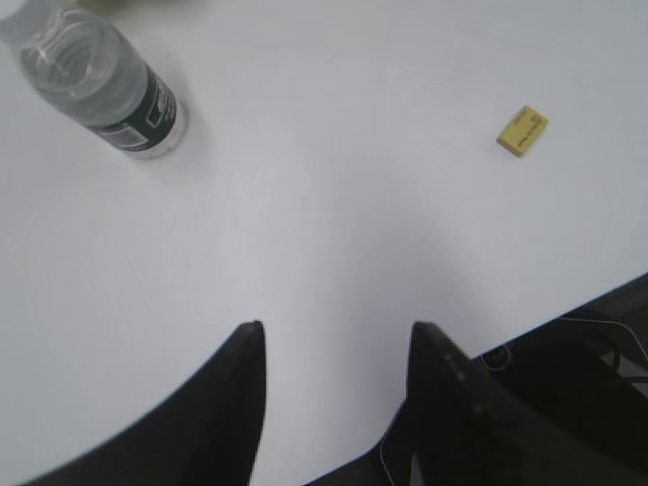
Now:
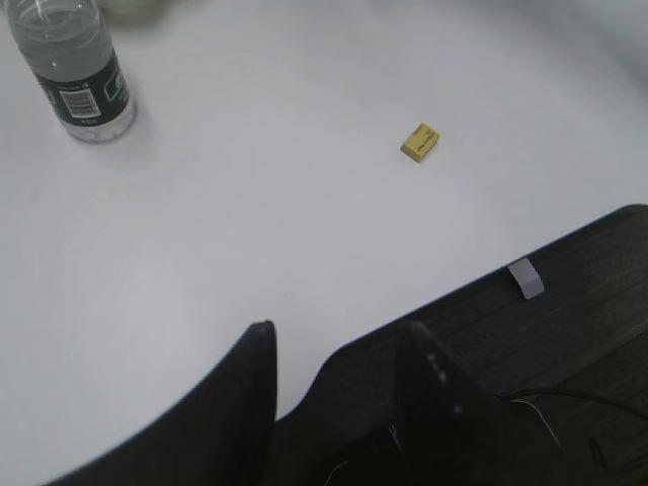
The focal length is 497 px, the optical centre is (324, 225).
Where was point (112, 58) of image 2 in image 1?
[150, 83]
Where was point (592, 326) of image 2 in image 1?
out of view
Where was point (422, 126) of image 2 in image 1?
[526, 110]
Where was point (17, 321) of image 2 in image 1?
[105, 361]
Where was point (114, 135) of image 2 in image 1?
[169, 148]
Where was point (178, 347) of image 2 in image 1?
hidden
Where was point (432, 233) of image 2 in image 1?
[531, 250]
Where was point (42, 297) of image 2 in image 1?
[123, 336]
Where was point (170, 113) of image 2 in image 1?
[225, 114]
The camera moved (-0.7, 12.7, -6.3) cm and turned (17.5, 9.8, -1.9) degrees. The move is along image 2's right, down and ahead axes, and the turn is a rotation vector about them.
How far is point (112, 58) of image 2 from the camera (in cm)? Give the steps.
Same point in image 1: (150, 83)
Lens distortion: small
Corrected for the turn = (150, 83) rotated by (-17.5, -9.8, 1.9) degrees = (60, 227)
Parallax in y = 227 - 58 = 169 px
Pixels from centre = 227 - 225 = 2 px
Depth = (focal length * move down - pixels from centre * move ahead) / parallax = (497 * 12.7 - 2 * (-6.3)) / 169 = (6311.9 - (-12.6)) / 169 = 6324.5 / 169 = 37.4 cm
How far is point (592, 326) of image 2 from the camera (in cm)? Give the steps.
Same point in image 1: out of view, so can't triangulate
Depth by eye ~ 118.0 cm
